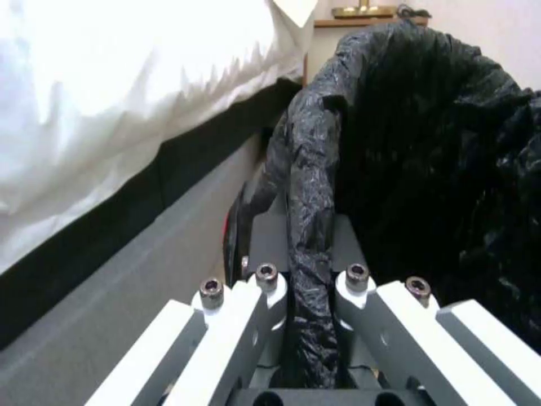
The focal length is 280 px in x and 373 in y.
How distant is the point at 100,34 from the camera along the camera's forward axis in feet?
1.048

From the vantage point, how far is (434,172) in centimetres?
20.4

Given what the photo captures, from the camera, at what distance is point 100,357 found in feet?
1.357

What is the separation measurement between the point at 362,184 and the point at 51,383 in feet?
1.387

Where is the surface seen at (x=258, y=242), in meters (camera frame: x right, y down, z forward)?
(-0.005, 0.011, 0.112)

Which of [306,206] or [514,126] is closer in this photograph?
[306,206]

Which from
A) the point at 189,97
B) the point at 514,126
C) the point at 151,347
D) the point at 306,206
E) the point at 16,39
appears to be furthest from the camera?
the point at 189,97

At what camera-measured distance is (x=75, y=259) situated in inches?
14.78

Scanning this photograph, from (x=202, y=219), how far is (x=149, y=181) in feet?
0.545

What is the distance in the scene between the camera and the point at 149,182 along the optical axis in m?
0.484

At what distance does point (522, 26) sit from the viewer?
39.31 inches

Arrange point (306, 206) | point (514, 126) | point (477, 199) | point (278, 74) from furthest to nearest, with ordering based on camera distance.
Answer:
1. point (278, 74)
2. point (477, 199)
3. point (514, 126)
4. point (306, 206)

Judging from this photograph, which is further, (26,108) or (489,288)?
(26,108)

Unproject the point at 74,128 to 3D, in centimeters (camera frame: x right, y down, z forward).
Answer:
(-21.3, -6.2, 29.6)

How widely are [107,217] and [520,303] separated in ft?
1.571

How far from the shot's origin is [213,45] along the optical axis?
519 mm

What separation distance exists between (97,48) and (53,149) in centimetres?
10.0

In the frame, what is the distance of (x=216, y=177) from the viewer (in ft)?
2.264

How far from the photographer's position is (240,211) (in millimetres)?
162

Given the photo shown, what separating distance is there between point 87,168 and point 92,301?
0.152 metres

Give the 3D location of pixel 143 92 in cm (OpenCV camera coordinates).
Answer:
(-17.2, -11.3, 37.0)

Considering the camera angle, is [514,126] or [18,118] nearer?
[514,126]

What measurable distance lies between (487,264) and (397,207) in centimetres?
7.7
